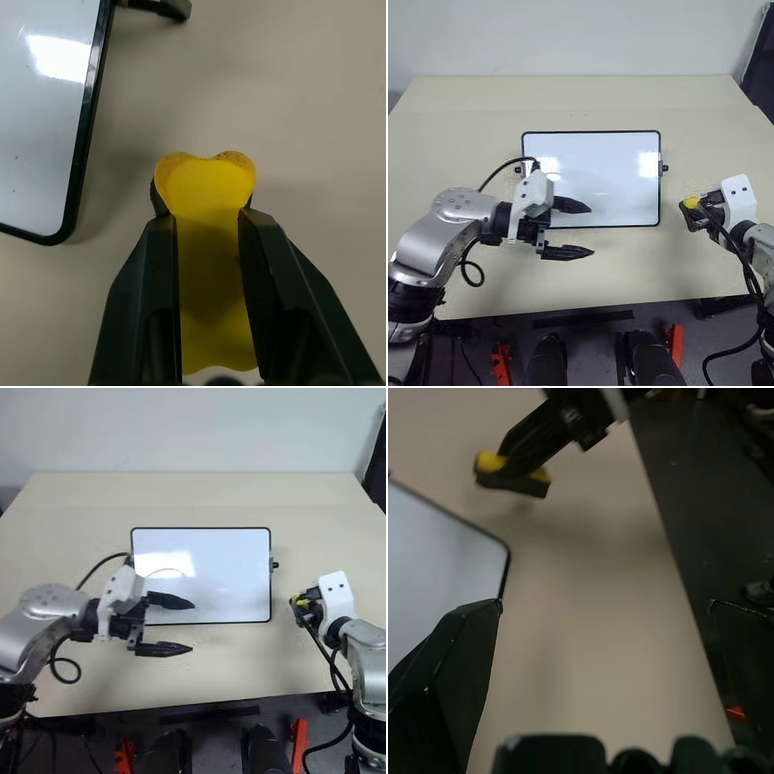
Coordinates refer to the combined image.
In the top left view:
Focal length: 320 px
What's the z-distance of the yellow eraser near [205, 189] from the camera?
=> 0.098 metres
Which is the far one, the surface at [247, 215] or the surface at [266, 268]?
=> the surface at [247, 215]
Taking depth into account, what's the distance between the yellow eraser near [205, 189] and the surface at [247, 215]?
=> 0.015 metres
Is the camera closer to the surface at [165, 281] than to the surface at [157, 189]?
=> yep
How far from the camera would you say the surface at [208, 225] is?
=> 0.097 metres
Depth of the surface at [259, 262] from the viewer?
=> 0.076 metres
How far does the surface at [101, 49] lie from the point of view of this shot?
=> 0.109 metres
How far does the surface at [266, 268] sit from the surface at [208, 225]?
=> 0.030 metres
